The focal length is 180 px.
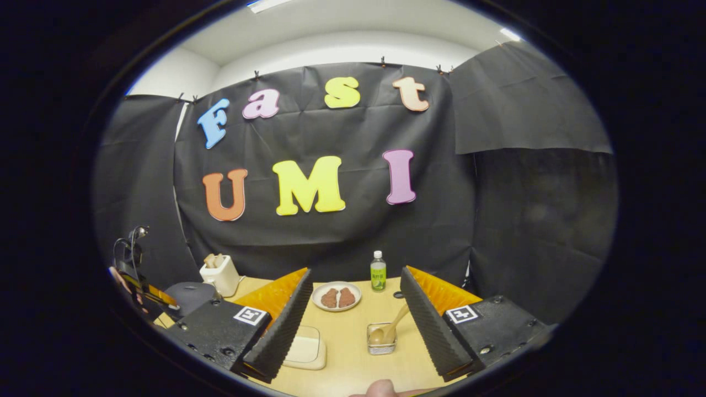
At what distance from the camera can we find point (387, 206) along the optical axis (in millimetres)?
894

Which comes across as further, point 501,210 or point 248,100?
point 248,100

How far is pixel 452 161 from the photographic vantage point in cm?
87.9

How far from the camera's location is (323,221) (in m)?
0.884

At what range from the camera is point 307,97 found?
2.694 ft

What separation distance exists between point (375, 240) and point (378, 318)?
0.480 metres

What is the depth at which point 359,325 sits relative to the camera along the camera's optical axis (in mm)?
460

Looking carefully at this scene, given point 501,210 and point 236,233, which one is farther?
point 236,233

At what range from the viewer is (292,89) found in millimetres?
804

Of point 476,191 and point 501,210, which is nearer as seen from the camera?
point 501,210

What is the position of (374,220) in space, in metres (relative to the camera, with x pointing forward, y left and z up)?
(0.891, -0.109, -0.106)

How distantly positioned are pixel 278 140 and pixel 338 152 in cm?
33.4

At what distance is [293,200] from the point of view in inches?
34.25

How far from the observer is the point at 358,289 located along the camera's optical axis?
2.130 feet

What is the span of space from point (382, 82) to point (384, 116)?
0.308m

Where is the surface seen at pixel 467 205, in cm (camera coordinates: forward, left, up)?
(87.7, -66.1, -2.3)

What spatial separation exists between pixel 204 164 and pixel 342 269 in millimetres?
1060

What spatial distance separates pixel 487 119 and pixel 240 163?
1.304 m

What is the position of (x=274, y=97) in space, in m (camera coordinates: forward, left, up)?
(0.795, 0.462, 0.696)

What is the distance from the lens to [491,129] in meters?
0.578

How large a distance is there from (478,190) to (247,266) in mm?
1420
